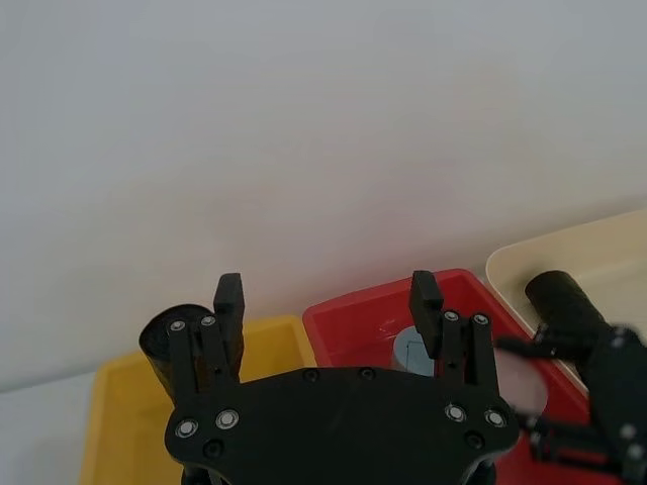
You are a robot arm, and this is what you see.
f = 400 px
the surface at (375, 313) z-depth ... 42 centimetres
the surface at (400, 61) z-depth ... 32 centimetres
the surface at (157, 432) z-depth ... 37 centimetres
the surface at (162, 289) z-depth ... 39 centimetres
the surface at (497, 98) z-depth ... 38 centimetres
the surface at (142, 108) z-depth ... 29 centimetres
